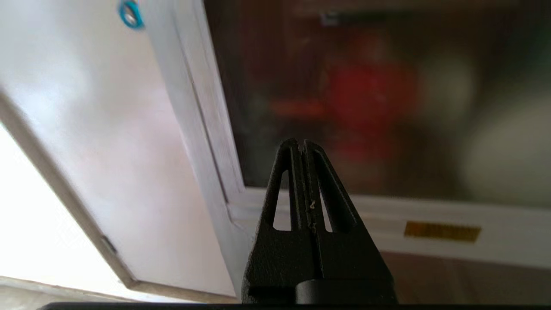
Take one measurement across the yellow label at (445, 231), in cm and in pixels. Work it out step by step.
Physical size ≈ 9.1 cm
Edges: (405, 228), (478, 235)
Size in the image = √((478 - 405)² + (235 - 228)²) = 73 px
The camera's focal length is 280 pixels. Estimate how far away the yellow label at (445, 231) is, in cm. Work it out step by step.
Distance = focal length · physical size / size in the image = 280 · 9.1 / 73 = 34.9 cm
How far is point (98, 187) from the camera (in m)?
0.843
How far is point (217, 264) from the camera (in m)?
0.957
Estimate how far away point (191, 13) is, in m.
0.265
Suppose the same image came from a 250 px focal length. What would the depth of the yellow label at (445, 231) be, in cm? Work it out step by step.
Distance = focal length · physical size / size in the image = 250 · 9.1 / 73 = 31.2 cm
